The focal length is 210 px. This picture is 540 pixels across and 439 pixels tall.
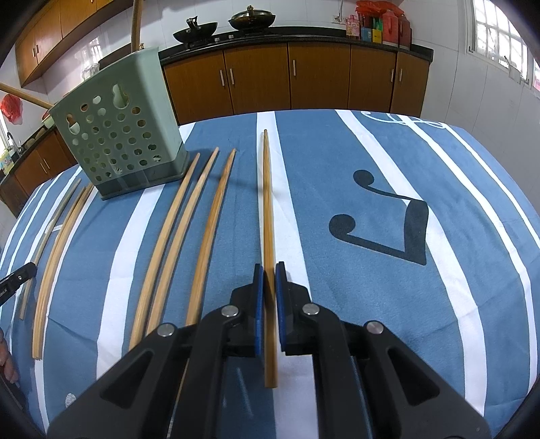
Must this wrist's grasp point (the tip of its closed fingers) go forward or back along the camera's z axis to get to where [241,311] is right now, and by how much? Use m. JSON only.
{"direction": "back", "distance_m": 0.056}

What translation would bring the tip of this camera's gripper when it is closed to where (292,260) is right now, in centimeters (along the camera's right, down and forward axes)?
(1.5, -1.0, 0.8)

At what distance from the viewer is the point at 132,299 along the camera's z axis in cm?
12.3

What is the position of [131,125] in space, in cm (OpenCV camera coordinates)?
(-13.0, -9.0, 15.0)

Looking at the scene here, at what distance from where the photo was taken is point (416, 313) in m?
0.10

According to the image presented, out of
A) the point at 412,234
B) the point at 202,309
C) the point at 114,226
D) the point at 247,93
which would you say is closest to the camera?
the point at 202,309

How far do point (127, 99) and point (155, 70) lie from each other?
3.9 centimetres

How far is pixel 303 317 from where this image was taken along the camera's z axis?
0.231 ft

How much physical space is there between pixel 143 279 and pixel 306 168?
179mm

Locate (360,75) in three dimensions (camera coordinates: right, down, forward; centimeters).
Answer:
(62.2, -98.8, 105.3)

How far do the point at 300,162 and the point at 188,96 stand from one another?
1.25m

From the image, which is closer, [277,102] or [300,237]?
[300,237]

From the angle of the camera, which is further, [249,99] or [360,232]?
[249,99]

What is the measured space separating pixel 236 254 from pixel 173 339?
91 millimetres

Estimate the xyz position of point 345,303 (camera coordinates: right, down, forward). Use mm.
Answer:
(47, 51, 114)

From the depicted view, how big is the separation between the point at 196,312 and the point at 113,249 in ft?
0.37

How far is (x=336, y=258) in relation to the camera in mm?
135

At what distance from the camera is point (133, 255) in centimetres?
14.9

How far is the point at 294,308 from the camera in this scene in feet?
0.26

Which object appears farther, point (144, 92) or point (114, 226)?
point (114, 226)

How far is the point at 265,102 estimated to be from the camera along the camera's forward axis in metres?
1.19

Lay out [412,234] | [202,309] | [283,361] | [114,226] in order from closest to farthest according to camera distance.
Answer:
[283,361]
[202,309]
[412,234]
[114,226]

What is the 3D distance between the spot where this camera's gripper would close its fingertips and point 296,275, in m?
0.02

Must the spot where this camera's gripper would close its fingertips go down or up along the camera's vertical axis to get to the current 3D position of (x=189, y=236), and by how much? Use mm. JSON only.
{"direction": "up", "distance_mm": 23}

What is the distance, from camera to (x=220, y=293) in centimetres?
12.5

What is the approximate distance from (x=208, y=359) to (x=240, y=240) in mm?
106

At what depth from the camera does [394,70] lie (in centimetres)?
99.4
